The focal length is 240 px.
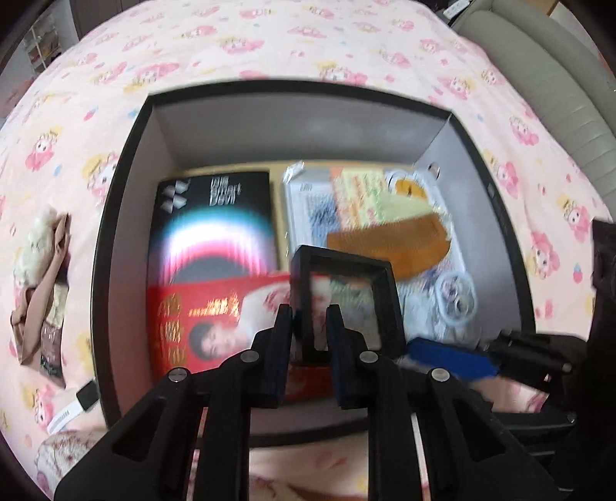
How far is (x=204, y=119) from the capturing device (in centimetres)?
17.8

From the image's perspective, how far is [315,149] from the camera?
244 mm

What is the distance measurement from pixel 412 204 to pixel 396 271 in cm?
7.4

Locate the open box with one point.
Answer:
(115, 246)

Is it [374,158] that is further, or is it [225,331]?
[374,158]

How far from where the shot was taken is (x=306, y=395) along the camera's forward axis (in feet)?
0.46

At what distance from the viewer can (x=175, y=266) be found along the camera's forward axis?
15.7cm

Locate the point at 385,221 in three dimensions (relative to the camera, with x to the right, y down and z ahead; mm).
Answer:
(69, -26, 196)

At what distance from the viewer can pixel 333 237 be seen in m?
0.18

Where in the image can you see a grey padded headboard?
(546,84)

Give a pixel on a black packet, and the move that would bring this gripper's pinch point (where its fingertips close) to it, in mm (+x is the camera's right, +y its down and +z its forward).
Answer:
(216,231), offset (-68, -50, 40)

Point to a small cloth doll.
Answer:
(42, 269)

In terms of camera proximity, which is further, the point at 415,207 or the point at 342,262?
the point at 415,207

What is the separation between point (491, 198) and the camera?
0.551 ft

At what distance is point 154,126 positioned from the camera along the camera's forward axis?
15.2 centimetres

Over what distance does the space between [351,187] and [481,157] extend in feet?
0.46

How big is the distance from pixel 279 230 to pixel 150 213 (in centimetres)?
11.0

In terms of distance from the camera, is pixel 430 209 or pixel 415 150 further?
pixel 415 150

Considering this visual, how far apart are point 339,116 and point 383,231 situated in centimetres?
12.1

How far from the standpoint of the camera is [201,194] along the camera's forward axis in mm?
178

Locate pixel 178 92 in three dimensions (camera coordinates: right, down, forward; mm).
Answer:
(-107, -133, 143)
